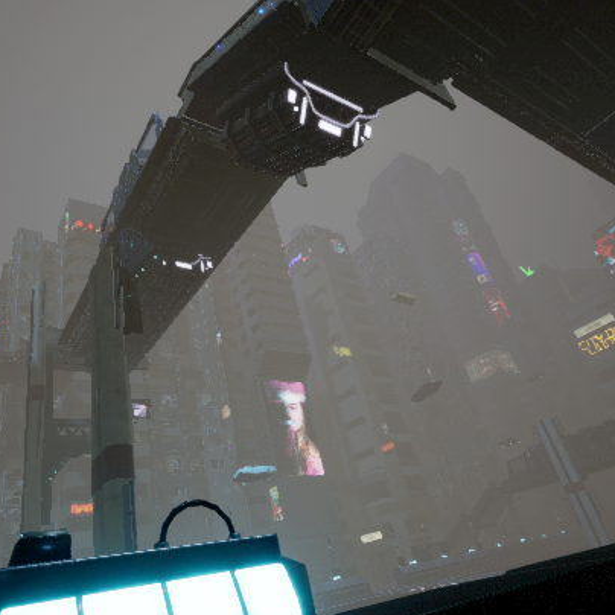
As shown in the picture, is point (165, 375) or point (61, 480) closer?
point (61, 480)

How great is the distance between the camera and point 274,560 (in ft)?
6.42

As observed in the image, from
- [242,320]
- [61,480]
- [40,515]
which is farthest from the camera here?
[242,320]

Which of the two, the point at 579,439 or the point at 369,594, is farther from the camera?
the point at 579,439

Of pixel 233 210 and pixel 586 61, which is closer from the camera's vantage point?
pixel 586 61

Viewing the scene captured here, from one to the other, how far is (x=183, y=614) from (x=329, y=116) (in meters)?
14.9

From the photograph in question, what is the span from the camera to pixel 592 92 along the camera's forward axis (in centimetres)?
1690

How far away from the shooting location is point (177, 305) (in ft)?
81.2

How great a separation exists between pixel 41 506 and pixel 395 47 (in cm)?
2867

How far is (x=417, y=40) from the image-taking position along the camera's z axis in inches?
535

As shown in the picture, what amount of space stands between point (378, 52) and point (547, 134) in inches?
346

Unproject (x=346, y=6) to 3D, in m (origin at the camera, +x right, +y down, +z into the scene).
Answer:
(0.78, -6.87, 11.65)

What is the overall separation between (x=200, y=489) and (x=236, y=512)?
571 centimetres

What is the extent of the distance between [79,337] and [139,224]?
10118 mm

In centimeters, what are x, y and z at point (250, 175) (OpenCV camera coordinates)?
(-249, -537, 2009)

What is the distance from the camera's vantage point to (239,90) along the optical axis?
1612 centimetres

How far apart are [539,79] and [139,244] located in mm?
15420

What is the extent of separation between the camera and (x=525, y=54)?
1493cm

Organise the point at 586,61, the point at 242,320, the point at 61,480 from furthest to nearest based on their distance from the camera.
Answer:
the point at 242,320, the point at 61,480, the point at 586,61

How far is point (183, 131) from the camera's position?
17931 mm

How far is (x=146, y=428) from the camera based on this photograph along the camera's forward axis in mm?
55137

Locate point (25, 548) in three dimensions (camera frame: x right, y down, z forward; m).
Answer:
(-0.93, 0.79, 1.47)

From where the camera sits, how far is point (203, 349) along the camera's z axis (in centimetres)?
7011
